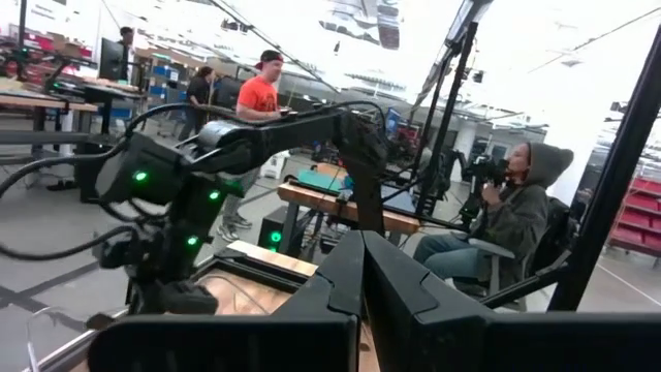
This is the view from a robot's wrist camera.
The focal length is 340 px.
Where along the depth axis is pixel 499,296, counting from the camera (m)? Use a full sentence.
The range from the camera to pixel 499,296 is 0.68 meters.
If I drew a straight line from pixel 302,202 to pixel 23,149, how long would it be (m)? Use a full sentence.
A string stretched from pixel 302,202 to pixel 23,149 would measure 3.46 meters.
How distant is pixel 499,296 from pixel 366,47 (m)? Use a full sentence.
The direct distance between pixel 366,47 and pixel 499,296 works out to 5.14 meters.
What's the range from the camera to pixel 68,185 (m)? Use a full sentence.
Relative to the camera, pixel 68,185 sits at a depth of 3.37 meters.
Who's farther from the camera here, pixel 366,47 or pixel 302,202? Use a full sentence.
Depth comparison of pixel 366,47 and pixel 302,202: the farther is pixel 366,47.
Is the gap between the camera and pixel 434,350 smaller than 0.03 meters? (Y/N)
N.
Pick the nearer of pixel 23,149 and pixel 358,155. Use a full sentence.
Between pixel 358,155 and pixel 23,149, the nearer to the camera turns out to be pixel 358,155.
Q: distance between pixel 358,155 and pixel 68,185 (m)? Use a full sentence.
From pixel 358,155 to pixel 68,185 it is 3.92 meters.
